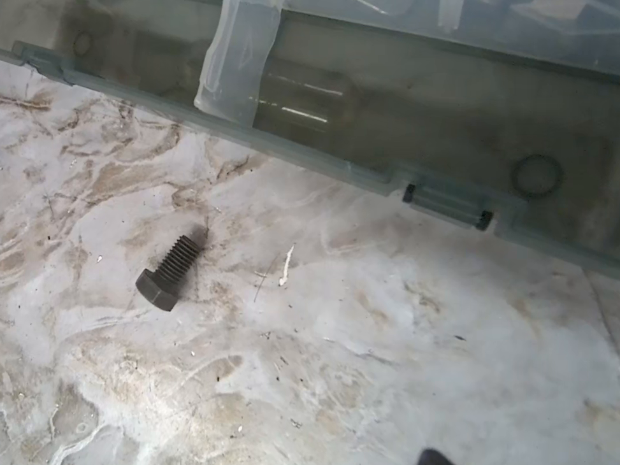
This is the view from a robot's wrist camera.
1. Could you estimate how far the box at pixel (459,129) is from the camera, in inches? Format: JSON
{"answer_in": 7.6}
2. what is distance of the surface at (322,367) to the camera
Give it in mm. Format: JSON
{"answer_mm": 199}
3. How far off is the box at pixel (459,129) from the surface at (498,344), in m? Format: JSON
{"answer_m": 0.080}
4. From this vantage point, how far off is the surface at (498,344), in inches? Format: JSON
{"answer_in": 7.4}
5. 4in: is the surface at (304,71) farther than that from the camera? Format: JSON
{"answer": true}
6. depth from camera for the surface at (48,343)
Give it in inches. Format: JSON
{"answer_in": 9.1}
